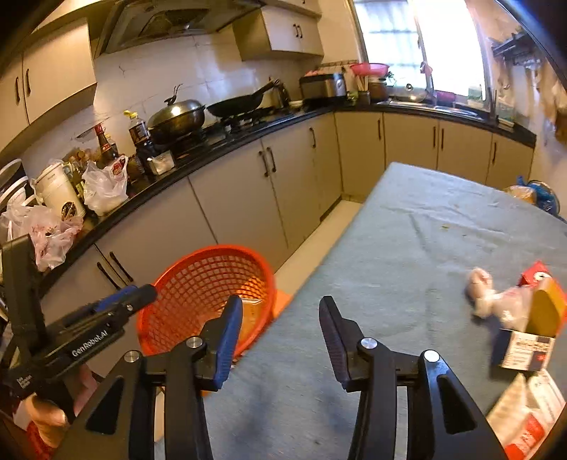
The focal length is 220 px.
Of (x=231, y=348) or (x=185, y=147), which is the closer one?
(x=231, y=348)

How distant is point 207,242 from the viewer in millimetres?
825

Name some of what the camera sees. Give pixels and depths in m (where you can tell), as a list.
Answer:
- crumpled bag (496, 301)
- grey-clothed table (408, 268): 0.233 m
- red mesh basket (184, 283)
- yellow cup (546, 311)
- dark box (524, 349)

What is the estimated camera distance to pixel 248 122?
102.7 cm

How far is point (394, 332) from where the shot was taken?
0.586 ft

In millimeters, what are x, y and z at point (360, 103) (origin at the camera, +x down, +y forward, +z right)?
(-942, 1159, 547)

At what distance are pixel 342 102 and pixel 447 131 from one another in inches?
30.05

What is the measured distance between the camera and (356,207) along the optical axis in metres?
1.624

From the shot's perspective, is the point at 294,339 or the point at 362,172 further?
the point at 362,172

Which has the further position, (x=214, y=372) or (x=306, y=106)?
(x=306, y=106)

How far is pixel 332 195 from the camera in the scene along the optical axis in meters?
1.578

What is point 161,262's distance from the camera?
68.2 centimetres

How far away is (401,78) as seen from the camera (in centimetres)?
117.4

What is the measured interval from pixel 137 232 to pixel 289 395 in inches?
25.76

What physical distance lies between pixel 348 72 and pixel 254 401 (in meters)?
2.045

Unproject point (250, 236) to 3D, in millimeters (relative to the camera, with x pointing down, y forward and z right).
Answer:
(-37, 1016, -137)

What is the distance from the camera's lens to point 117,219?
51.8 centimetres
